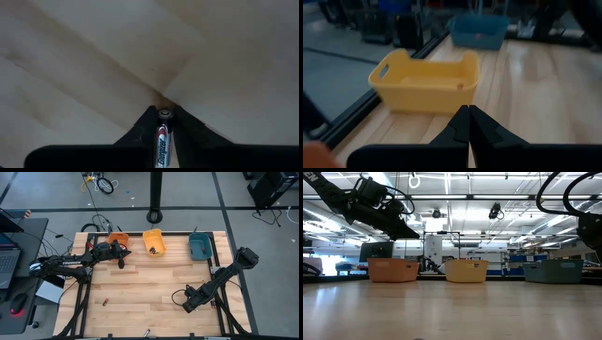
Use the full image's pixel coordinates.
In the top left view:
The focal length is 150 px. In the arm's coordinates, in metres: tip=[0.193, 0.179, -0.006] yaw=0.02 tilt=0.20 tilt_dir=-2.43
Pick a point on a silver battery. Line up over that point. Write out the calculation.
Silver battery: at (163, 137)
Where the gripper would land: (165, 110)
Error right in the picture ≈ 0.000 m
Error up in the picture ≈ -0.008 m
Picture right, in the arm's axes = (cos(yaw), sin(yaw)) = (cos(0.02), sin(0.02)) = (1.000, 0.020)
Picture up, in the arm's axes = (-sin(yaw), cos(yaw)) = (-0.020, 1.000)
Move = error right × picture right + error up × picture up = 0.000 × (1.000, 0.020) + (-0.008) × (-0.020, 1.000) = (0.000, -0.008) m
Goal = tip + move = (0.193, 0.179) + (0.000, -0.008) = (0.193, 0.171) m
Length of the move = √(0.000² + (-0.008)²) = 0.008 m
Lined up to begin with (within 0.02 m)? 0.008 < 0.02, so yes
